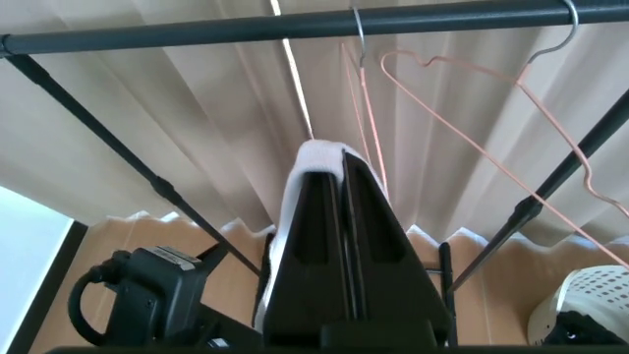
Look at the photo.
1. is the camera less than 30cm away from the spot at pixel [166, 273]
Yes
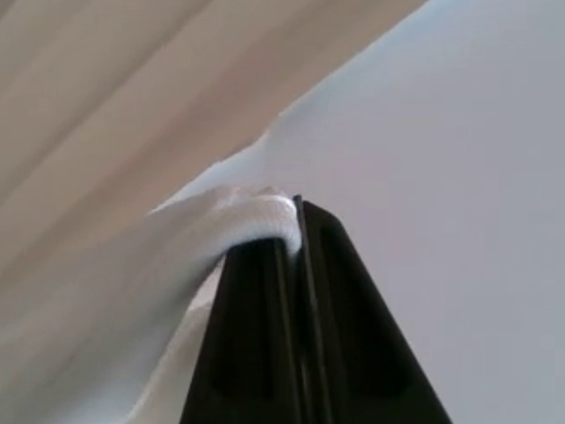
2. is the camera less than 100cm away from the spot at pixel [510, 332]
Yes
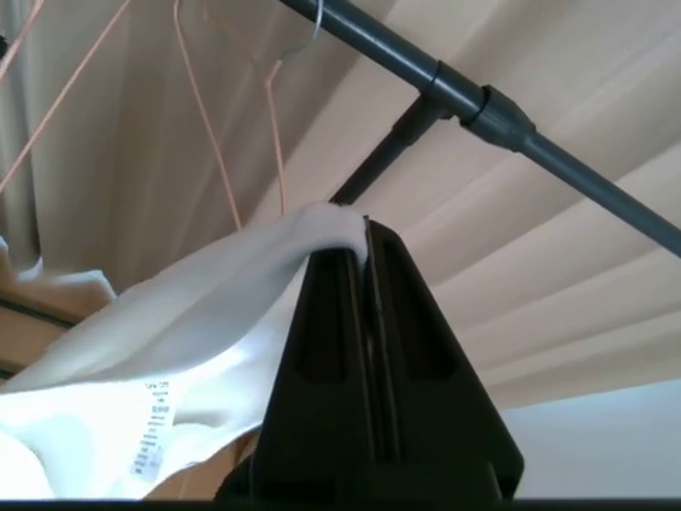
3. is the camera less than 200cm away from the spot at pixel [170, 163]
Yes
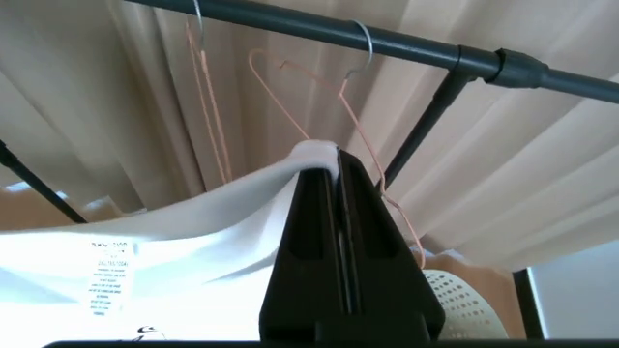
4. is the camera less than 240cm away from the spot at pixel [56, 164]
Yes
